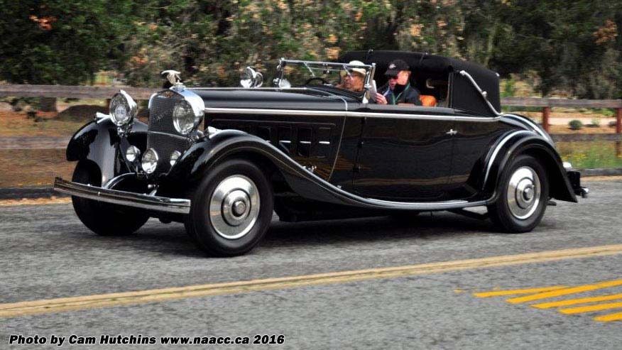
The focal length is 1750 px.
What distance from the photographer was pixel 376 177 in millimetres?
14739

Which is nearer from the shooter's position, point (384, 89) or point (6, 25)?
point (384, 89)

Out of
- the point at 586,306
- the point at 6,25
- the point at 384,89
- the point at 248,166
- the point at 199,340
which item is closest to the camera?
the point at 199,340

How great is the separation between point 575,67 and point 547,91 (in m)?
1.77

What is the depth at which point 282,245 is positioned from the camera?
14.2 metres

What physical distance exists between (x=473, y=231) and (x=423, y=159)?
1.43 meters

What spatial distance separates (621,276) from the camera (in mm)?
12462

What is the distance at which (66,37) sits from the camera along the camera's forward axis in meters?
26.1

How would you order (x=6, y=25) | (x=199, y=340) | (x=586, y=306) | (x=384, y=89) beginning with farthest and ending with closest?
(x=6, y=25)
(x=384, y=89)
(x=586, y=306)
(x=199, y=340)

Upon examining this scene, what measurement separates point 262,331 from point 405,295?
197 cm

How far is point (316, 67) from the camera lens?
1619cm

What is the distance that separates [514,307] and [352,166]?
4.19m

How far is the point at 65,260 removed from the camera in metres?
12.4

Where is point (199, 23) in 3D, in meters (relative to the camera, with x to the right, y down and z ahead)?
(-1.82, -2.49, 28.64)

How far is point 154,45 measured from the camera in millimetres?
28561

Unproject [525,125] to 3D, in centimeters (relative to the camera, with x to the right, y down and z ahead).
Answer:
(207, -48, 1684)

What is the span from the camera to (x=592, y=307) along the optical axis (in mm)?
10620

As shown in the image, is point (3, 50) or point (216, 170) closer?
point (216, 170)

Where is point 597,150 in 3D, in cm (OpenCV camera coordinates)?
(552, -47, 3364)

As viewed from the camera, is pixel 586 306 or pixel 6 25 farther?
pixel 6 25

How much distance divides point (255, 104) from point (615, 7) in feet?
97.4

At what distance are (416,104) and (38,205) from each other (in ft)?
16.5

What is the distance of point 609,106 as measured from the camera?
3202 centimetres
